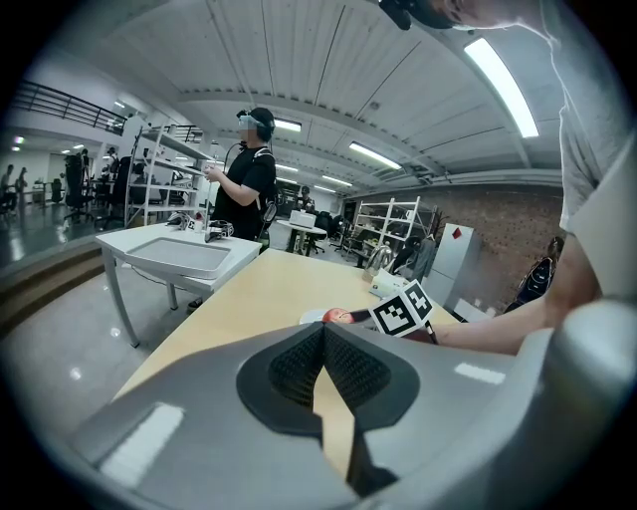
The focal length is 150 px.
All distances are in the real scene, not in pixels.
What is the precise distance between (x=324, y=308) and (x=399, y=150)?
3191mm

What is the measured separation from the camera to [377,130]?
216.8 centimetres

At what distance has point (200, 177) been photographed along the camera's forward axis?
2.864 metres

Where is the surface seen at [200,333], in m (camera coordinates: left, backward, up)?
(0.253, -0.243, -0.174)

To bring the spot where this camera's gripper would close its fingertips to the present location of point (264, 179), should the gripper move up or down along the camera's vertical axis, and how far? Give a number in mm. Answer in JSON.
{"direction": "up", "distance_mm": 491}

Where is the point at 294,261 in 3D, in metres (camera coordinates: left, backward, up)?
(0.147, -0.818, -0.058)

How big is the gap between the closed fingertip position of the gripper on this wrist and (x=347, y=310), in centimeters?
41.7

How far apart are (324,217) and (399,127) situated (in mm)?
2805

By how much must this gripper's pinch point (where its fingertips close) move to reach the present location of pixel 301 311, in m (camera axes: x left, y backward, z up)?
(0.066, -0.315, -0.126)

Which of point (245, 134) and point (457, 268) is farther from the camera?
point (457, 268)

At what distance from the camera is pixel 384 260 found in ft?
2.509

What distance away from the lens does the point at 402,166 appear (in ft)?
8.649

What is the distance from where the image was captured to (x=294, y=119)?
241.0 centimetres

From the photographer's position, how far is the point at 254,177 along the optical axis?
80.8 cm

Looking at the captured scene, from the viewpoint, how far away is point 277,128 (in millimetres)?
2916

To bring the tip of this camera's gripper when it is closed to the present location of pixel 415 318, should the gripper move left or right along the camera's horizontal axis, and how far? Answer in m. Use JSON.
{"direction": "right", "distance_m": 0.126}

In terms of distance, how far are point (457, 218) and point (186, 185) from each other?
5.552 meters

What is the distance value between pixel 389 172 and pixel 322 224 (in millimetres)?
2355

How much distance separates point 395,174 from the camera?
11.212 feet

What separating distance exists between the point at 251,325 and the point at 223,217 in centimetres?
87.1

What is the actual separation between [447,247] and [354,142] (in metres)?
2.450

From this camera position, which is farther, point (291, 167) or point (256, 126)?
point (291, 167)

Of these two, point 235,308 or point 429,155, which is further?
point 429,155

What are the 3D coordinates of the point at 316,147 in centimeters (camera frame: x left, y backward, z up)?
(13.3, -366.0, 283.6)

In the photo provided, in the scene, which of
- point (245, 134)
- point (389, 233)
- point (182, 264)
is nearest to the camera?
point (182, 264)

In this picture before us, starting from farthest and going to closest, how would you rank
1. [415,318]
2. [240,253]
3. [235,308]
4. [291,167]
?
1. [291,167]
2. [240,253]
3. [235,308]
4. [415,318]

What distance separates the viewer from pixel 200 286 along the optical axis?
0.399m
